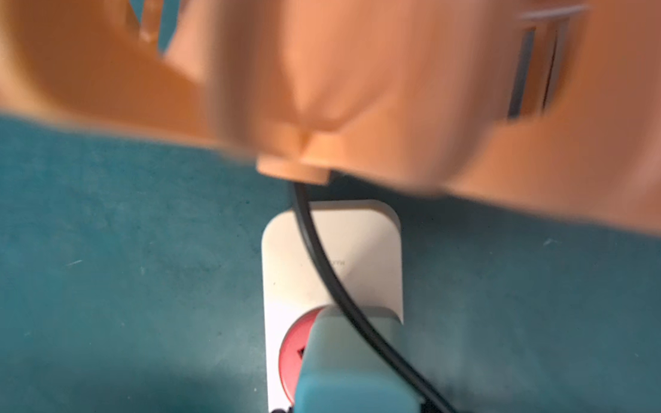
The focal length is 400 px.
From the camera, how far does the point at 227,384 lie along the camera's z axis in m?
0.151

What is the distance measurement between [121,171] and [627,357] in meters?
0.188

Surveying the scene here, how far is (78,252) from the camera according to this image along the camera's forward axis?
155mm

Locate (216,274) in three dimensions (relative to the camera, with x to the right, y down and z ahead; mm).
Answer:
(-42, 23, 149)

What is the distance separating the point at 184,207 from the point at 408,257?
0.272 feet

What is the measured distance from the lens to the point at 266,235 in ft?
0.436

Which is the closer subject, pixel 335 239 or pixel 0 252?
pixel 335 239

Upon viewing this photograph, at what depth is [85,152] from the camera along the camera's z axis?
15.2 centimetres

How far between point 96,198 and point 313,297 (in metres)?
0.090

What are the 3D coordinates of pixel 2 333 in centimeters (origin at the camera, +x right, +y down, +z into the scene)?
(-13.1, 4.8, 16.2)

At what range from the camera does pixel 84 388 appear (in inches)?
6.24

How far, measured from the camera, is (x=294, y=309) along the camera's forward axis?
132 millimetres

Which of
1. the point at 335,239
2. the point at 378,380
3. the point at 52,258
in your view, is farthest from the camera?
the point at 52,258

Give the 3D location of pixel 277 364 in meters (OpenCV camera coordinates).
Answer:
(-0.017, 0.049, 0.132)

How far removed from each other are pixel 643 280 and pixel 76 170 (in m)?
0.203

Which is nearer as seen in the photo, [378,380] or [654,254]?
[378,380]

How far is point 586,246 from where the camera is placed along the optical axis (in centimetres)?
13.2

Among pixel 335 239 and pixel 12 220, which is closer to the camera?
pixel 335 239

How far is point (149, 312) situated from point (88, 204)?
4.4cm

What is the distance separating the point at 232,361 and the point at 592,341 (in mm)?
127

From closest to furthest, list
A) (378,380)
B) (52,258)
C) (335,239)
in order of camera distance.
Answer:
(378,380), (335,239), (52,258)

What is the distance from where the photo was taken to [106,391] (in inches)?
6.19

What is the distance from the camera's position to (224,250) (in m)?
0.147
